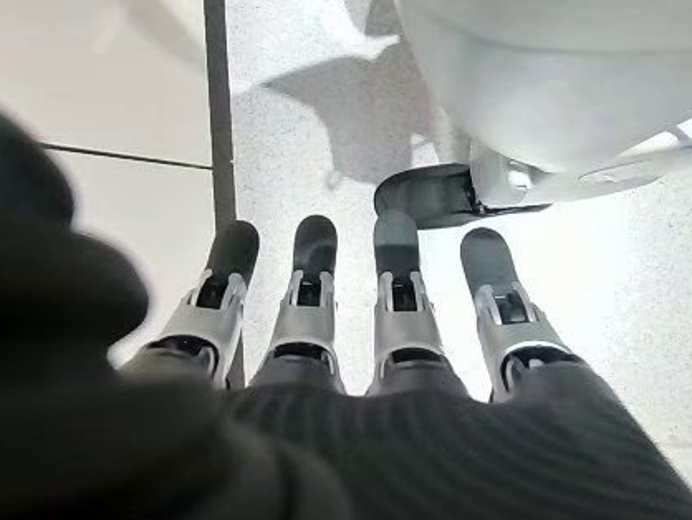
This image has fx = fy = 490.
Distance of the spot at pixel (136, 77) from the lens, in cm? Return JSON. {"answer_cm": 35.3}
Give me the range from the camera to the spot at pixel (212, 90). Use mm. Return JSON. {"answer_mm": 459}
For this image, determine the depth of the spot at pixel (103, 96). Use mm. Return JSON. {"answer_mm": 320}
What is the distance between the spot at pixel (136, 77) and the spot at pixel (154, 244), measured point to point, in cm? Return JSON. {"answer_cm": 12.6}
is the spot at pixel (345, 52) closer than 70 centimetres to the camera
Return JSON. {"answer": true}
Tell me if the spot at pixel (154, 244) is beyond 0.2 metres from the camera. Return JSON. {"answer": true}
